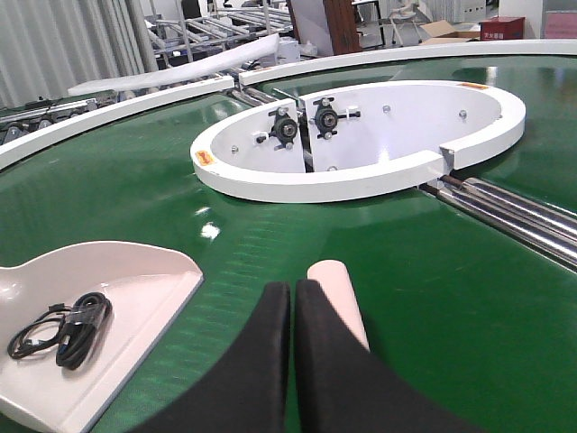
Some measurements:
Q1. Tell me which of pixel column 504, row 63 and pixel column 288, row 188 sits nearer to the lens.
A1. pixel column 288, row 188

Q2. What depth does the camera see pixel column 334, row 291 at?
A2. approx. 15.3 in

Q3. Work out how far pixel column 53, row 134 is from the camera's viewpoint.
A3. approx. 47.2 in

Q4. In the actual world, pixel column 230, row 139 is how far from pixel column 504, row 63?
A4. approx. 34.2 in

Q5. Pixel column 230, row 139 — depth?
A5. approx. 39.1 in

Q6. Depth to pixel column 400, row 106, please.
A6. approx. 43.8 in

